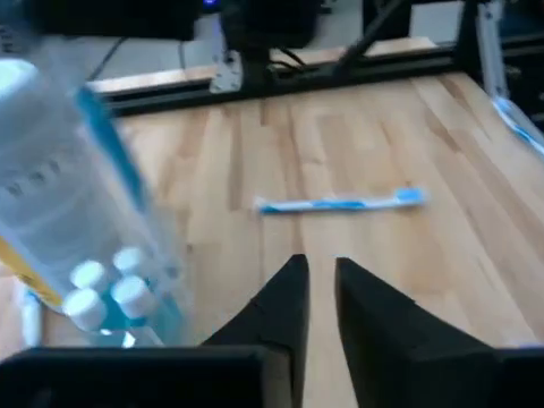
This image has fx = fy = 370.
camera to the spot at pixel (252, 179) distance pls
approx. 18.9 inches
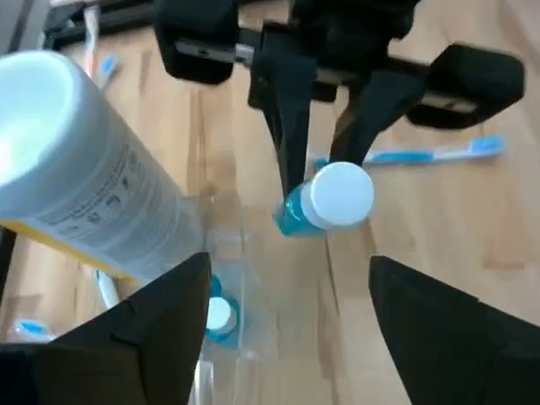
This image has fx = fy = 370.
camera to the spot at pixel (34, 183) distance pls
approx. 7.5 inches
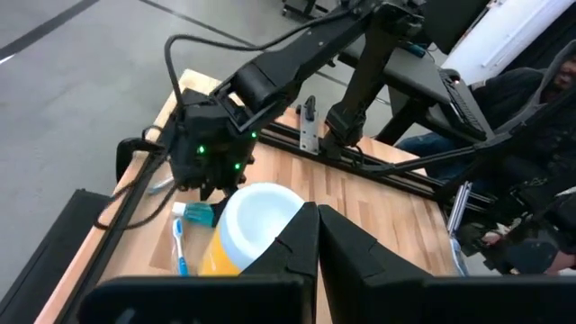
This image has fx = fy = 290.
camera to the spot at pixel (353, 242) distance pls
approx. 2.9 inches
